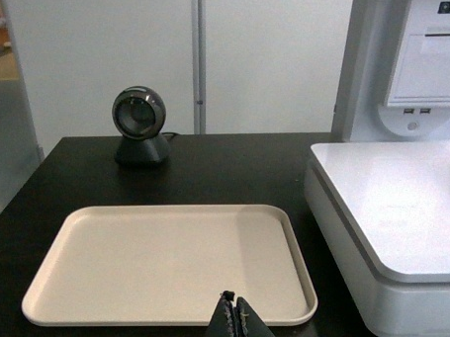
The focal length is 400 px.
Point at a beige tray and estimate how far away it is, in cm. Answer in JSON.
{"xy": [121, 265], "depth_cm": 47.6}
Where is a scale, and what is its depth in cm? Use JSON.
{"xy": [430, 291], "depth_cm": 32.6}
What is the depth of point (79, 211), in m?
0.561
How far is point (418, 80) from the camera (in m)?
0.544
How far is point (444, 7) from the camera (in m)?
0.499
